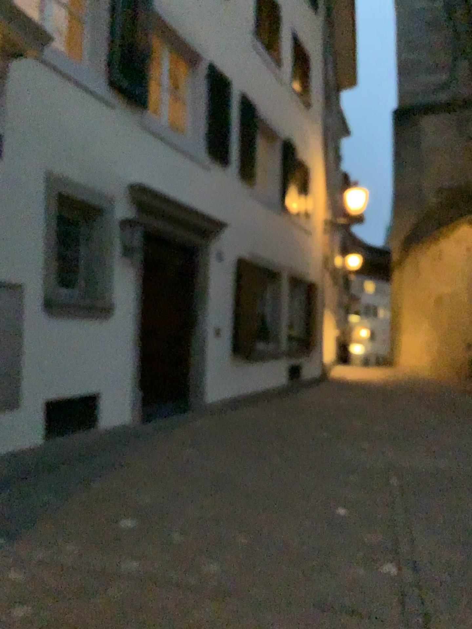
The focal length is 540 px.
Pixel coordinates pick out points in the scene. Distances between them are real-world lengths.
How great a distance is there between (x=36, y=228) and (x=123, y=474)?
2.20 meters

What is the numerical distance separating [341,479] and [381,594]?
6.48 ft

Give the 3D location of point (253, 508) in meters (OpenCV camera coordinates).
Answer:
(0.13, 1.46, 3.90)

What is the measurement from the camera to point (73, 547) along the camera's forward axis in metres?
3.12

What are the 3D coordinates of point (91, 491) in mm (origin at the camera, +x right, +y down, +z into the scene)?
(-1088, 1389, 4051)

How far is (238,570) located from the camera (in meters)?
2.95

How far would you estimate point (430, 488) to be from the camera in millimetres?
4508

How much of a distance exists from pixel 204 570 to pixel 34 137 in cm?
360

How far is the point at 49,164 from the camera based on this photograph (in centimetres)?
466

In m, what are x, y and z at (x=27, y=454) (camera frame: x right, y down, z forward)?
(-1.76, 1.24, 4.53)

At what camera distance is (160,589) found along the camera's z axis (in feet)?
8.85

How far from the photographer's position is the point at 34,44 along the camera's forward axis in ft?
10.2

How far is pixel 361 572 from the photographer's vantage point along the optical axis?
9.83 ft

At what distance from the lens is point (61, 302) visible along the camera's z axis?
487cm

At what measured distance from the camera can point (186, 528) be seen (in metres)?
3.47
